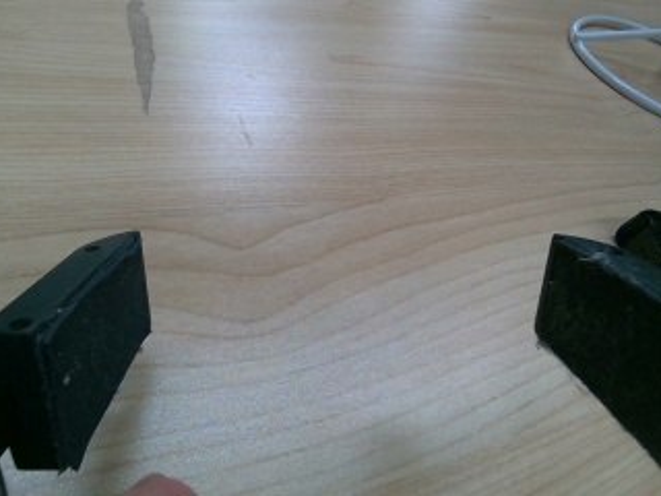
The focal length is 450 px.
point (602, 451) depth value ... 127 mm
Euclidean point (602, 451)–point (453, 98) ... 162 mm
which farther point (151, 435) or point (453, 98) ... point (453, 98)
distant one of point (246, 58), point (635, 127) ... point (635, 127)
point (542, 412) depth (from camera) ... 129 mm
measured distance point (151, 435) to point (471, 321) ... 97 mm
point (471, 321) camera depth ... 142 mm
est. distance point (635, 127) to point (246, 58) ... 214 mm
